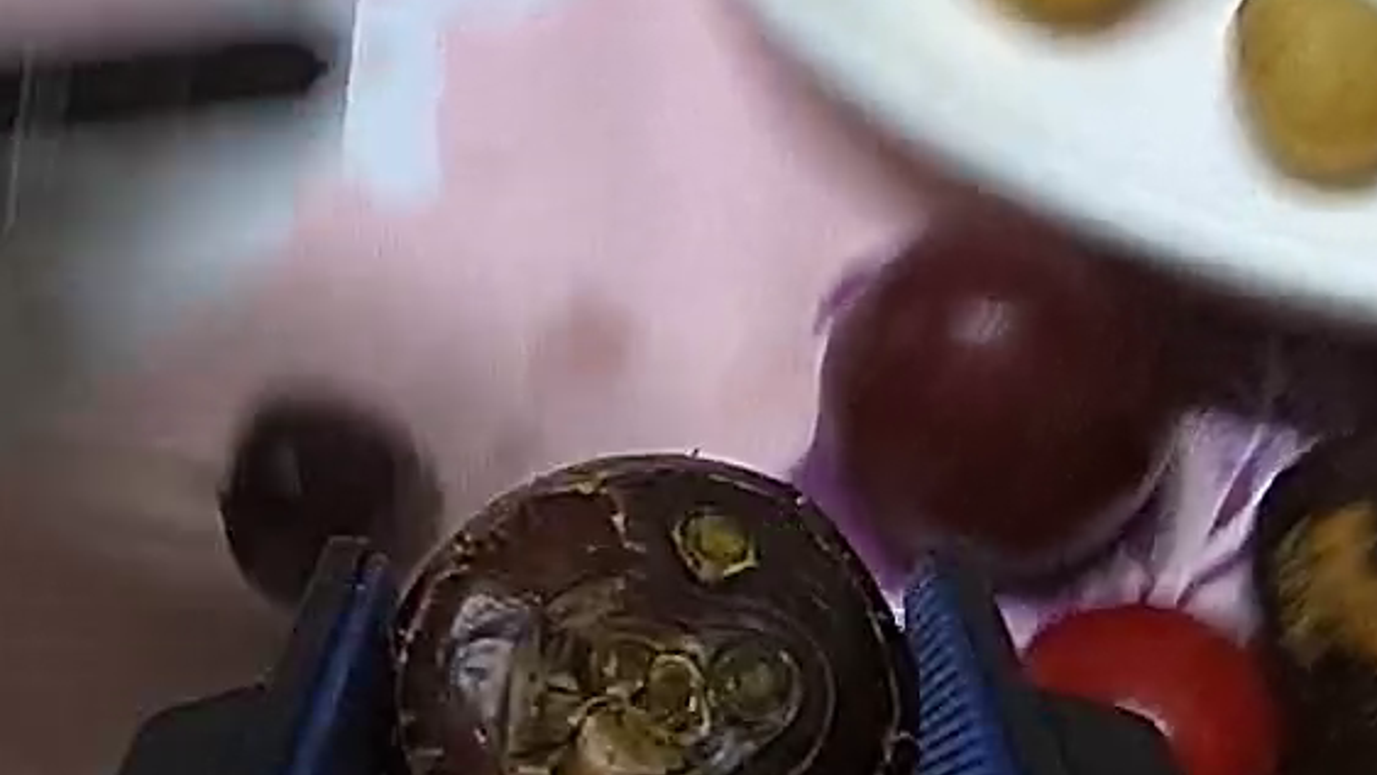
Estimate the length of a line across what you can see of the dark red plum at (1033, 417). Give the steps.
True size ≈ 4.0 cm
Opposite edges: (830, 337), (1160, 468)
Size in the image = √((1160 − 830)² + (468 − 337)²) = 355 px
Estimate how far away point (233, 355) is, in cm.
22.1
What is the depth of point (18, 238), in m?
0.25
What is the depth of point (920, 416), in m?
0.16
